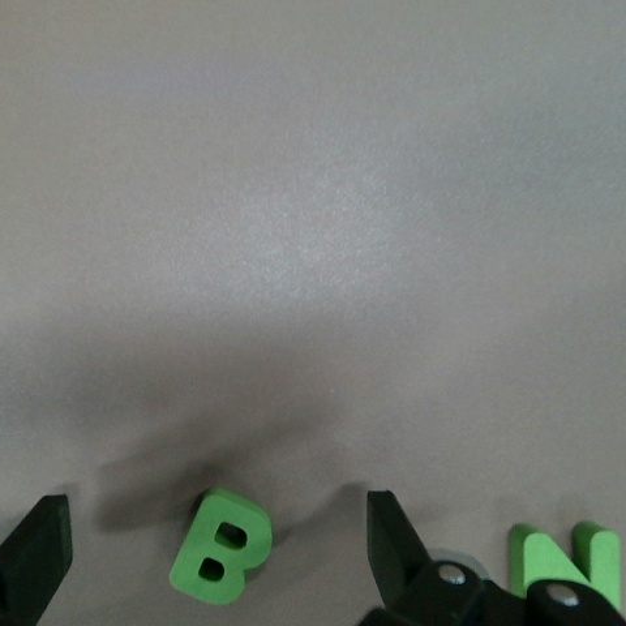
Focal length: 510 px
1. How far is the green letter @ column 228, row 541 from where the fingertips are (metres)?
0.014
